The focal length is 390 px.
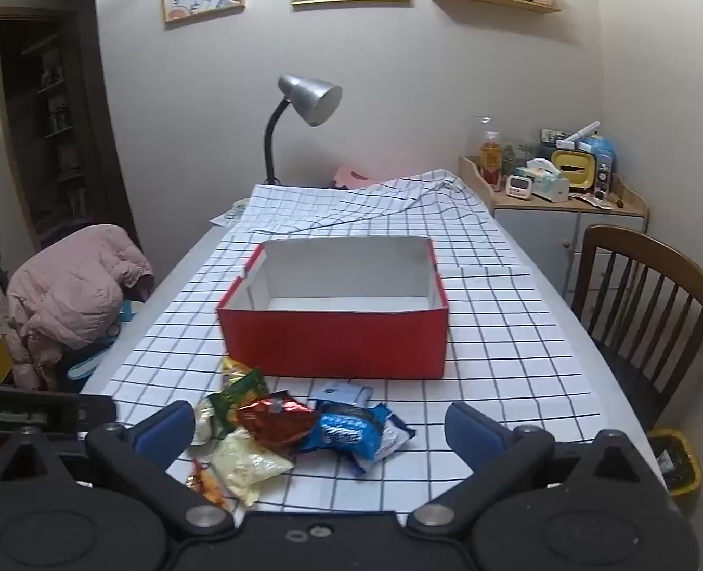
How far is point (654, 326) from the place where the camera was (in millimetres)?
852

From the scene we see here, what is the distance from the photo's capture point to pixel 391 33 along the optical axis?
1080 millimetres

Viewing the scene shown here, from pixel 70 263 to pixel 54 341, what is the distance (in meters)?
0.26

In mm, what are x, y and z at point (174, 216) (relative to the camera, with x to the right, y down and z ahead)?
(-680, -276, 1376)

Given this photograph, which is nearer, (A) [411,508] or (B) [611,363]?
(A) [411,508]

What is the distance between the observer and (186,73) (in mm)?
1119

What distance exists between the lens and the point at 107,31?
1.00 m

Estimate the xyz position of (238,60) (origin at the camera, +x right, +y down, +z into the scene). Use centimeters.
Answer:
(-36.2, -77.0, 111.1)

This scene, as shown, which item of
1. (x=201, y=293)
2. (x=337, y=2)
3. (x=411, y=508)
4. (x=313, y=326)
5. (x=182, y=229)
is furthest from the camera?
(x=182, y=229)

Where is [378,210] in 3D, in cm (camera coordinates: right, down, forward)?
(7.6, -20.7, 105.4)

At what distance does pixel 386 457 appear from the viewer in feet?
1.23

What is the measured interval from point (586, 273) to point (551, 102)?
0.65 m

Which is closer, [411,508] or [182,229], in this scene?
[411,508]

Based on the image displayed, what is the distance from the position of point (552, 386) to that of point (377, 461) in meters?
0.25

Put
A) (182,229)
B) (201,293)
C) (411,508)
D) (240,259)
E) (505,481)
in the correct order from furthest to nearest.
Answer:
(182,229)
(240,259)
(201,293)
(411,508)
(505,481)

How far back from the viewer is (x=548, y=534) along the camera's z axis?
0.05 metres

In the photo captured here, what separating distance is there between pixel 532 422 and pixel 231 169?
1239 millimetres

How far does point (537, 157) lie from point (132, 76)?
1453 mm

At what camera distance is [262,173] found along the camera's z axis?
1304 mm

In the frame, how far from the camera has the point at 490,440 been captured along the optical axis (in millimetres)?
99

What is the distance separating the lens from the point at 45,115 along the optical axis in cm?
240.9

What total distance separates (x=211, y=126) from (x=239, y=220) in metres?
0.43

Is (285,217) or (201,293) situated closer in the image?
(201,293)
